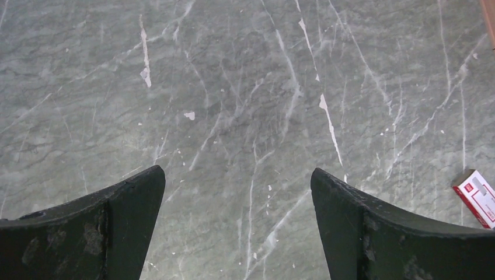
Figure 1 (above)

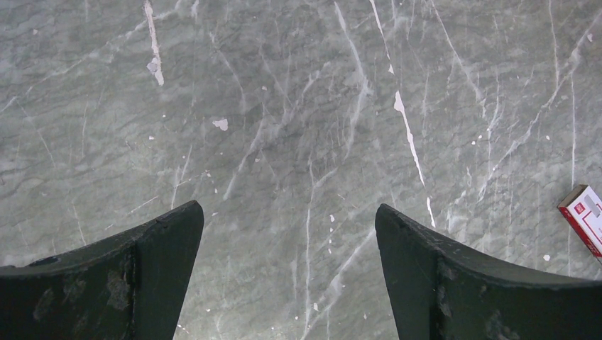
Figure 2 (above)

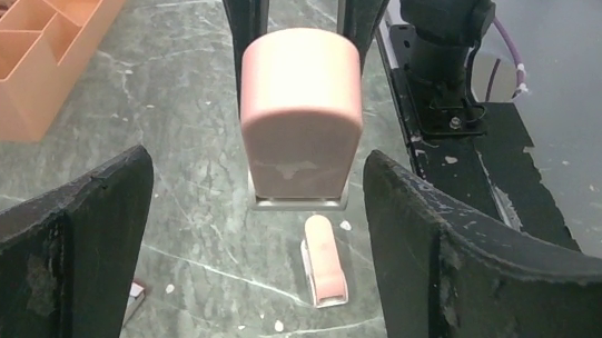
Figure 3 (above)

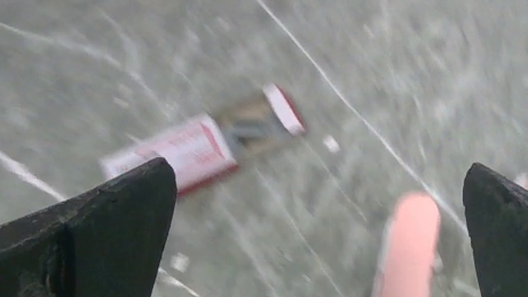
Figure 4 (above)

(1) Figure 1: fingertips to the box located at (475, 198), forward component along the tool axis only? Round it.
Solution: 7 cm along the approach axis.
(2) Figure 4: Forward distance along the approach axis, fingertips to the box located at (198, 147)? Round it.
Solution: I'd say 9 cm.
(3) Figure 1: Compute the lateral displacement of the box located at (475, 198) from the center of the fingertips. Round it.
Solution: Looks like 31 cm to the right.
